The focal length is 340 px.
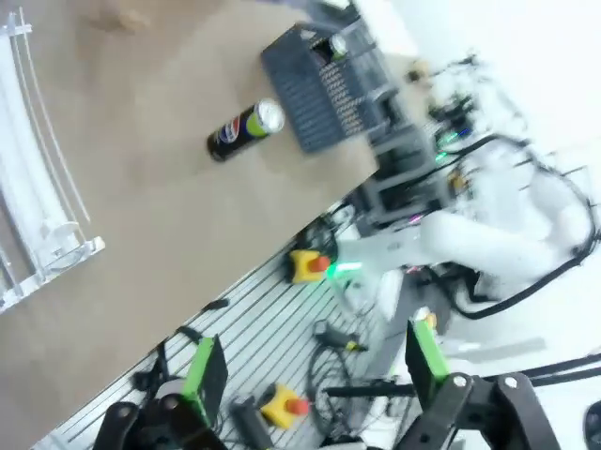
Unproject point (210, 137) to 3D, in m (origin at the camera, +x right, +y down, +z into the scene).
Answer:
(-0.169, -0.185, 0.563)

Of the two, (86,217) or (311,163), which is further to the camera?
(311,163)

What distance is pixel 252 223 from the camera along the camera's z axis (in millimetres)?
614

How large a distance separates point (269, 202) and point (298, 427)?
0.548 metres

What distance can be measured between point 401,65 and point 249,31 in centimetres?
212.9

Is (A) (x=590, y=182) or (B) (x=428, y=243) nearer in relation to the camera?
(B) (x=428, y=243)

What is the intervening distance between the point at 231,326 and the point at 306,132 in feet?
1.537

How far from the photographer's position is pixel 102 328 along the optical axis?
366 millimetres

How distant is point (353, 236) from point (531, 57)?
11.750ft

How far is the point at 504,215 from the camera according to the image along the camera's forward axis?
2545 mm

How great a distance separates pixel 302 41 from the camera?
26.42 inches

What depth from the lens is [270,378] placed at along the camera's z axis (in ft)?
2.444

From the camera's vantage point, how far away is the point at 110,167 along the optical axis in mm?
414

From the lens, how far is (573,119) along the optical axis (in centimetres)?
283.9

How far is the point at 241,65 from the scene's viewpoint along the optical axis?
671 millimetres

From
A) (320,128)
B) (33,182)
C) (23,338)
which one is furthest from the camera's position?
(320,128)

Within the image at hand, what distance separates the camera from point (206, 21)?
60.7cm

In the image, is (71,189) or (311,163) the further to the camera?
(311,163)

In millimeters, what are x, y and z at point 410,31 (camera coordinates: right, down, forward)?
(1284, -2610, 3502)

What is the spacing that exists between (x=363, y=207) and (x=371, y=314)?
2032 mm

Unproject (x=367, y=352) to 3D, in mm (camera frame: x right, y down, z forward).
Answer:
(203, 366, 1080)

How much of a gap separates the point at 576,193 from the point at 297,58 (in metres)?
0.767

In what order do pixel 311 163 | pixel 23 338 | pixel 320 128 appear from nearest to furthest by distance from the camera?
pixel 23 338
pixel 320 128
pixel 311 163
